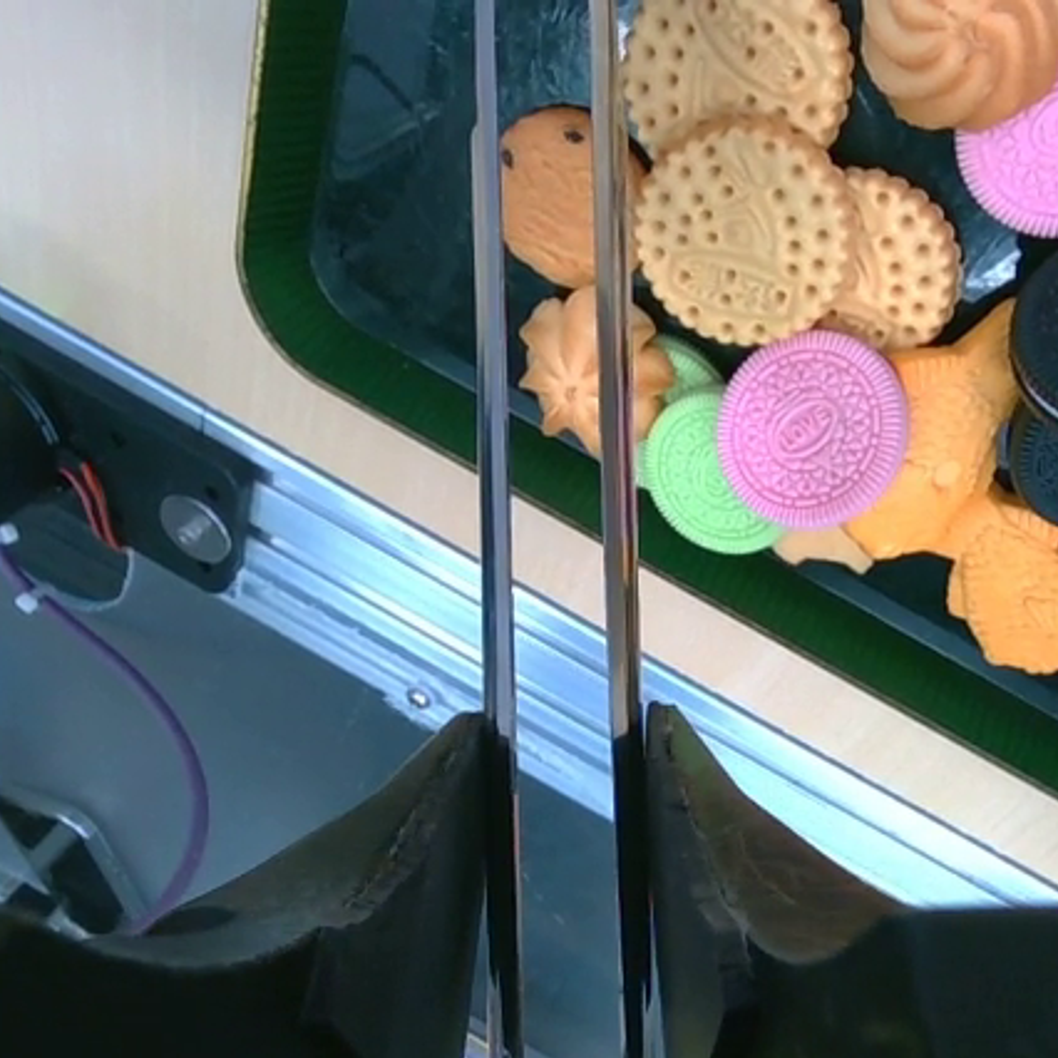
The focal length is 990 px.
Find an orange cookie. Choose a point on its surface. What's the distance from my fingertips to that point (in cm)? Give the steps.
Where the fingertips would meet: at (568, 730), depth ≈ 14.9 cm
Orange cookie: at (743, 209), depth ≈ 20.0 cm
Forward = object depth - fingertip depth = 20.0 - 14.9 = 5.1 cm
Right of the fingertips ≈ 3.4 cm
Down from the fingertips ≈ -10.0 cm
Distance = √(forward² + right² + down²) = √(5.1² + 3.4² + (-10.0)²) = 11.7 cm
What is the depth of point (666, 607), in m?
0.315
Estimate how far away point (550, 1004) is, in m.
0.518
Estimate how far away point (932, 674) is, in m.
0.285
